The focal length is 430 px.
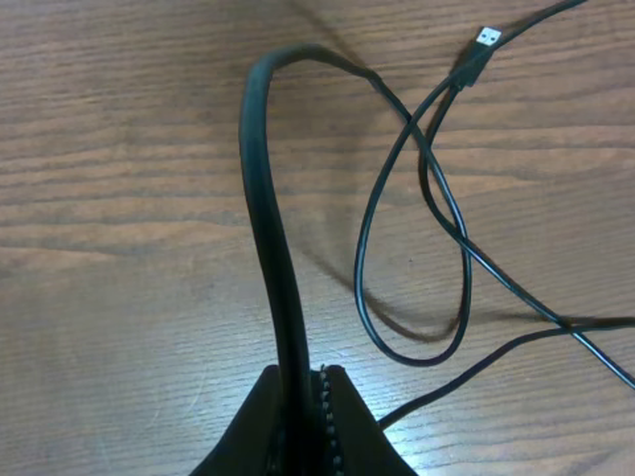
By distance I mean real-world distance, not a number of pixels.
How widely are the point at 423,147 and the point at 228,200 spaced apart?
0.423ft

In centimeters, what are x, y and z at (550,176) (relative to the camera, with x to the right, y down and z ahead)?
(15.3, -4.0, 28.5)

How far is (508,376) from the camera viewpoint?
0.28 metres

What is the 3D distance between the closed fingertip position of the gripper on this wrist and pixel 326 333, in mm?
177

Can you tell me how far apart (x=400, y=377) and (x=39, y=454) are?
0.23m

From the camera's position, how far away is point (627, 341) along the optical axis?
28.5 centimetres

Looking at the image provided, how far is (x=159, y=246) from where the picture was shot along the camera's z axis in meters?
0.26

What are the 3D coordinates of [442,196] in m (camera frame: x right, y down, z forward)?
(0.080, -0.027, 0.279)

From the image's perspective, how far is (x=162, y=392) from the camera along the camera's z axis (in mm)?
261

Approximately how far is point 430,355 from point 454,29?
212 millimetres

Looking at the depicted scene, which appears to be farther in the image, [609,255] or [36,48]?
[609,255]

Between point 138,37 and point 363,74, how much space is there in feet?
0.47

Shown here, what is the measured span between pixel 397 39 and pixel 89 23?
197 millimetres

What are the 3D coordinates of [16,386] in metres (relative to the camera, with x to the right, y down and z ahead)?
(-0.184, 0.091, 0.254)

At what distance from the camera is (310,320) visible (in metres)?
0.27

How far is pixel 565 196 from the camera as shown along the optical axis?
28.5 cm

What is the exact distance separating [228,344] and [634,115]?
1.005 feet

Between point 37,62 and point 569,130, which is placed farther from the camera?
point 569,130

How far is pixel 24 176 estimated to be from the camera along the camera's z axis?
259 mm

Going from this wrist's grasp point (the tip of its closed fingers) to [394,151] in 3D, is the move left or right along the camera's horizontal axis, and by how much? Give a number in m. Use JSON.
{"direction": "right", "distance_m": 0.053}

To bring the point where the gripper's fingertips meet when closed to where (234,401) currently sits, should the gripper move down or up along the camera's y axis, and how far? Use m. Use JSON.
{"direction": "down", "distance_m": 0.068}

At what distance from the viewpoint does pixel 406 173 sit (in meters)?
0.28

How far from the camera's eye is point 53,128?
0.26m

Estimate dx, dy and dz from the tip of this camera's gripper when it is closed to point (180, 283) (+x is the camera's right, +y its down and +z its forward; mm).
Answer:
(-81, -6, 169)
